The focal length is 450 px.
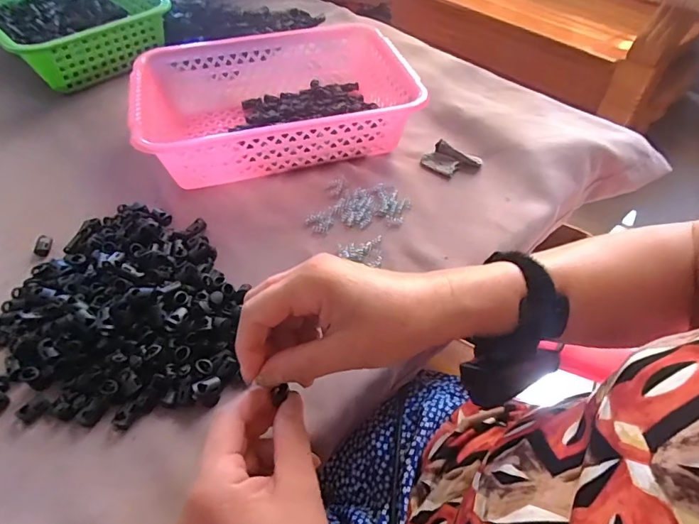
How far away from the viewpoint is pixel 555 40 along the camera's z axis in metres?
1.22

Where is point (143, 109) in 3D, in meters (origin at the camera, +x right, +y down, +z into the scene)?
(-0.215, -0.159, 0.466)

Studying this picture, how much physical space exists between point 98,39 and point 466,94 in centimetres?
50.4

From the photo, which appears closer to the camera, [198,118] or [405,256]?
[405,256]

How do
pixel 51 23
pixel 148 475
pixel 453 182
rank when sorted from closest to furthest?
pixel 148 475 → pixel 453 182 → pixel 51 23

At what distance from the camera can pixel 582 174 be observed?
1.657 feet

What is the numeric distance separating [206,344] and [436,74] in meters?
0.50

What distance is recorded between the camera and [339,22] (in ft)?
2.51

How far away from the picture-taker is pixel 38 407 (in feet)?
1.06

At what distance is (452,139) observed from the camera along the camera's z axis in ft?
1.82

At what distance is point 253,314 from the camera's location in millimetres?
252

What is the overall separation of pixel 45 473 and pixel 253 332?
18.9 centimetres

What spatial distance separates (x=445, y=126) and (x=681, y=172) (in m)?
1.15

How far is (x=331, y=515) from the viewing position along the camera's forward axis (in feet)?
1.31

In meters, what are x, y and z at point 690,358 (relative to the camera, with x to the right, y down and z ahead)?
(0.153, 0.044, 0.201)

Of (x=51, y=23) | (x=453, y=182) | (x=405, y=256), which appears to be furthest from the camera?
(x=51, y=23)

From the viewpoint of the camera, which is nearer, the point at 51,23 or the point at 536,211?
the point at 536,211

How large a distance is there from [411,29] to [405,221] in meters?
1.34

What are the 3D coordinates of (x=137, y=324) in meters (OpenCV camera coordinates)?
(-0.165, 0.049, 0.348)

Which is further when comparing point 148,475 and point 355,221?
point 355,221

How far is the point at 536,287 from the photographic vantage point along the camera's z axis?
0.28 metres

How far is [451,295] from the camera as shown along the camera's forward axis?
0.26m

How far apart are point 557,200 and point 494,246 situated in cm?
10.5
